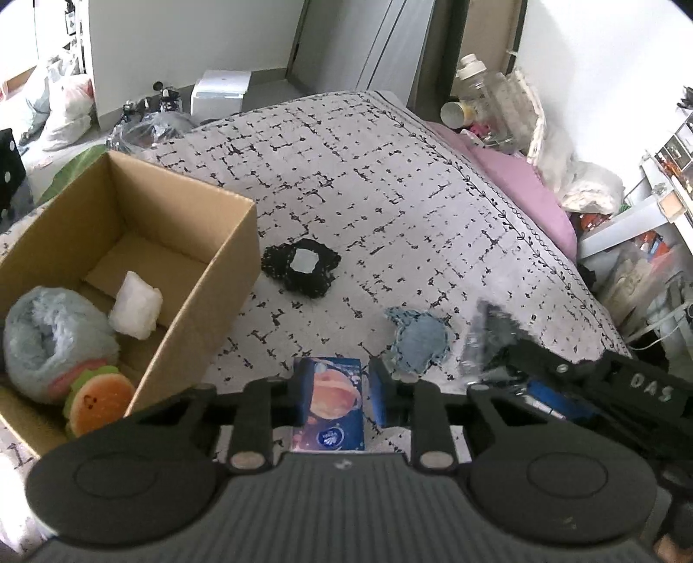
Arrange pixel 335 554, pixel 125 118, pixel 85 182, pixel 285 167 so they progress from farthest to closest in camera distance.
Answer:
pixel 125 118 → pixel 285 167 → pixel 85 182 → pixel 335 554

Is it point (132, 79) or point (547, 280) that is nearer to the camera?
point (547, 280)

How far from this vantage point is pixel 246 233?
0.196 meters

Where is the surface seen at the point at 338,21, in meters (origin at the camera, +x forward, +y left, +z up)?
(0.968, 0.015, 1.075)

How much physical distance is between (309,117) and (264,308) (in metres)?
0.291

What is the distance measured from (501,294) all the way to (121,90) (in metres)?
1.344

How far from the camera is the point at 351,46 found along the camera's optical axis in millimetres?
1007

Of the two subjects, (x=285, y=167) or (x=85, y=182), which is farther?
(x=285, y=167)

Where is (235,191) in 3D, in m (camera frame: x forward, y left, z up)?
(0.319, 0.113, 0.104)

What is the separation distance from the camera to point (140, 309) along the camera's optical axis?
19.7 centimetres

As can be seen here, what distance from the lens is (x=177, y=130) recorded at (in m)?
0.872

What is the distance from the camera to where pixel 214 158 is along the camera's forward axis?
32.9 centimetres

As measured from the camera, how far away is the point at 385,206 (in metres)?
0.358

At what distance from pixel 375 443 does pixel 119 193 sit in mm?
295

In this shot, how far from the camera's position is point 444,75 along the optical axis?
53.1 cm

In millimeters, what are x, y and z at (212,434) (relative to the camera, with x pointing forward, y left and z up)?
(77, 36, -40)

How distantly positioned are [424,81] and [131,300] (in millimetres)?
628

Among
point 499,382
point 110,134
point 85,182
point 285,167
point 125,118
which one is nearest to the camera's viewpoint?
point 499,382

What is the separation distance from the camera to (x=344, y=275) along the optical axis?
305mm

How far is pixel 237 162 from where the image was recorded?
1.106 ft

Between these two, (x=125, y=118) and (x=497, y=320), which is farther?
(x=125, y=118)

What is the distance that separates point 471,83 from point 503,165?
192mm

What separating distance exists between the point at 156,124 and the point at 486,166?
3.243 ft
